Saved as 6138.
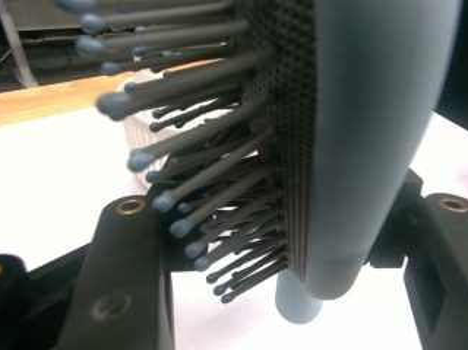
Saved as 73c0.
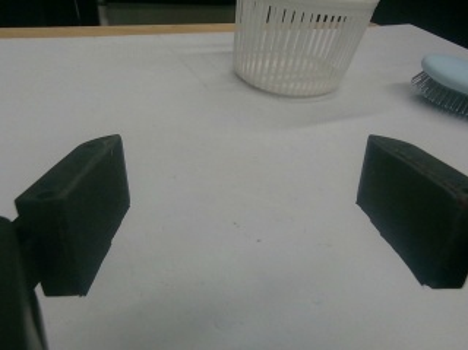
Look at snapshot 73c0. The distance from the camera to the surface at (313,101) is 0.329 m.
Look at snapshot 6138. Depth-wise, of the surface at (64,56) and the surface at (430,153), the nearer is the surface at (430,153).
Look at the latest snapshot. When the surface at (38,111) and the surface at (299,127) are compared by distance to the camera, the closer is the surface at (38,111).
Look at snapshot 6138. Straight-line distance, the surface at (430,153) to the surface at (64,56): 1.850 m.
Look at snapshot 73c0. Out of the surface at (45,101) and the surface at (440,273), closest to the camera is the surface at (440,273).
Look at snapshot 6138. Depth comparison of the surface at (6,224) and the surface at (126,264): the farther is the surface at (6,224).
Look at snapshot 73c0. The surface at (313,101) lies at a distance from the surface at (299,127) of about 0.061 m.
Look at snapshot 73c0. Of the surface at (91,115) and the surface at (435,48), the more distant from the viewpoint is the surface at (435,48).
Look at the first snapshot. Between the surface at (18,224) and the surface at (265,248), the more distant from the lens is the surface at (18,224).
